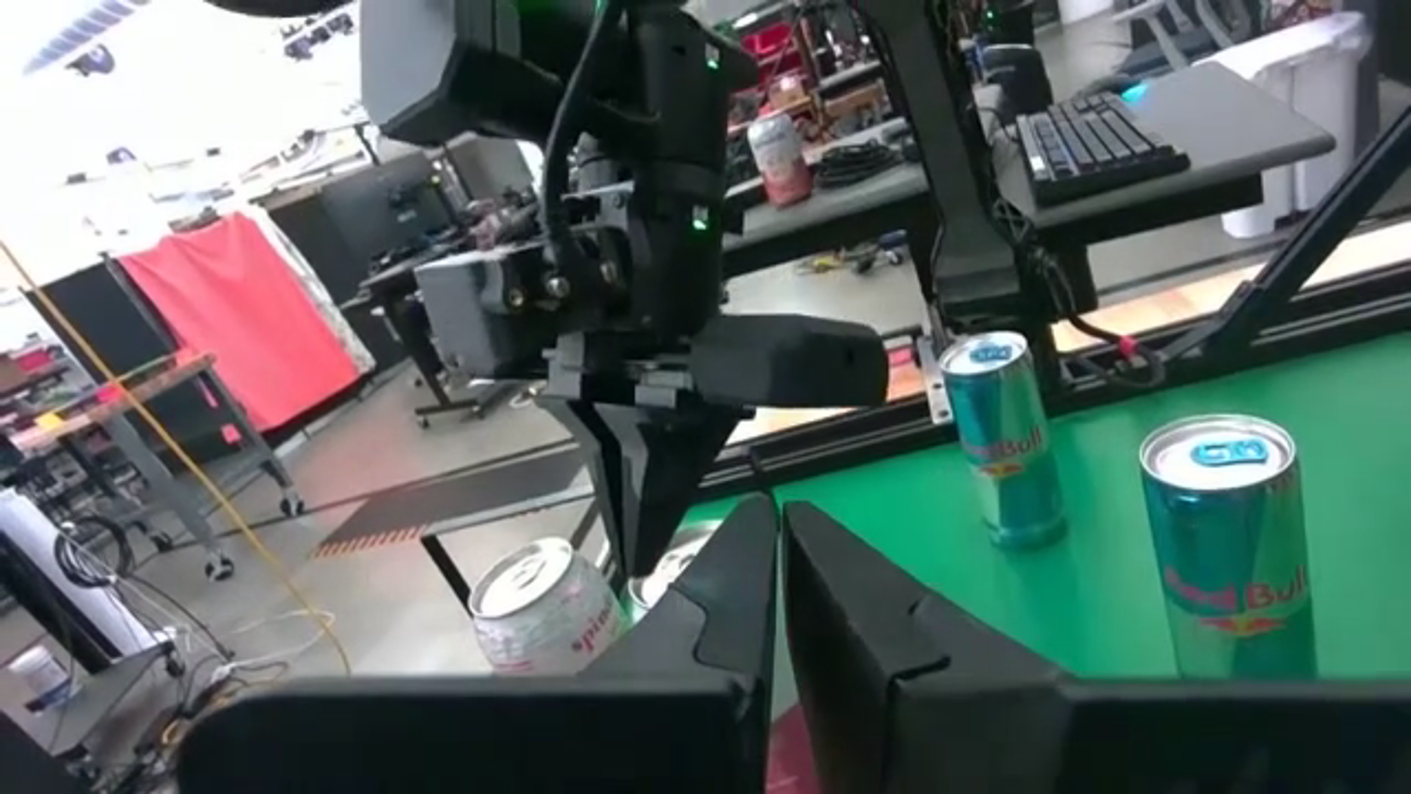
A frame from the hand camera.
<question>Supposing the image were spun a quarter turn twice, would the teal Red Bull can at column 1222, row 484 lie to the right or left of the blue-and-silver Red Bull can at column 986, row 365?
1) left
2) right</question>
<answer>1</answer>
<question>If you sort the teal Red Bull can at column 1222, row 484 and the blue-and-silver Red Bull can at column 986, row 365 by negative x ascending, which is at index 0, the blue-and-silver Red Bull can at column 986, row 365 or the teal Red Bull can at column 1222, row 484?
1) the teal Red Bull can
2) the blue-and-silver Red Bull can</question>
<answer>1</answer>
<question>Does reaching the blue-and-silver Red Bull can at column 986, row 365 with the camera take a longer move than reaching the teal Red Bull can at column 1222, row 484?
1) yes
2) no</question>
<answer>1</answer>
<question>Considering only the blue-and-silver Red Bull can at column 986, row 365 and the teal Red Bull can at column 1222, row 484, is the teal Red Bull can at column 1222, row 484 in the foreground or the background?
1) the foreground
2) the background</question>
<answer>1</answer>
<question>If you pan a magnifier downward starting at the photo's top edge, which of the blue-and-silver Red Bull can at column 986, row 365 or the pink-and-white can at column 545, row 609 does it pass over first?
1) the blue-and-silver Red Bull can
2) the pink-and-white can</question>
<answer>1</answer>
